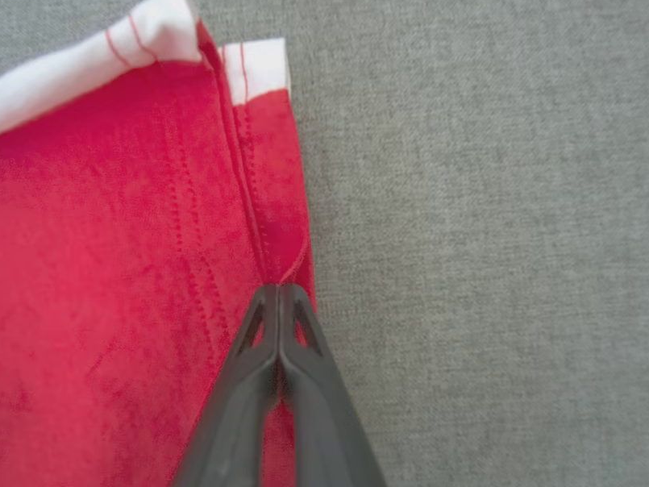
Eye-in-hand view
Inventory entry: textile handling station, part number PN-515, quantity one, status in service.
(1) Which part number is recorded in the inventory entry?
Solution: PN-515
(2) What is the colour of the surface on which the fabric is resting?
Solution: The surface is grey.
(3) camera to point <436, 396> distance pls
Give it in cm. Number only.
Solution: 10.4
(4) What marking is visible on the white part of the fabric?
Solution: Thin red lines
(5) What is the distance between the camera and the garment at <19, 271>? Give it in cm. Number only.
Solution: 10.1
(6) how far away is the garment at <19, 271> from point <251, 134>
Give it in cm. Number only.
Solution: 7.4
(7) Point <551, 134>: more than 27 centimetres from the lens or not?
Solution: No.
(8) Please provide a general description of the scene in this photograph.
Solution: A piece of red fabric with white trim along its upper edge lies folded on a grey woven surface. A dark gripper with two fingers extends from the bottom of the view, its tips meeting at the fabric near the folded side. The right part of the surface is empty.
